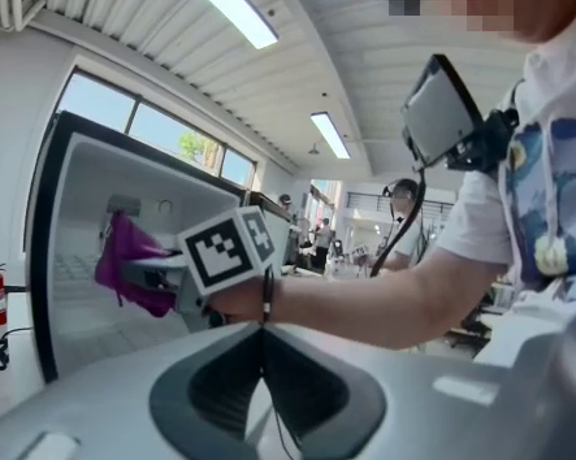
<question>Can you tell how far the purple cloth at [116, 257] is from the camera? Measure in centimetres. Leave out the unit.</question>
<answer>19.5</answer>
<question>Which is nearer in depth, the point at [235, 172] or the point at [111, 157]?</question>
<answer>point at [111, 157]</answer>
<question>need distance the purple cloth at [116, 257] to the point at [111, 157]
Measure in centimetres. Leave out the unit.</question>
<answer>13.4</answer>
<question>Tell me: the point at [170, 228] or the point at [336, 102], which is nearer the camera?</question>
<answer>point at [170, 228]</answer>
<question>Is the point at [138, 333] at less than 20cm from the camera?</question>
<answer>No.</answer>
<question>What's the depth of the point at [144, 116] in this frame? Measure in centimetres. Leave out the unit.</question>
<answer>192.3</answer>
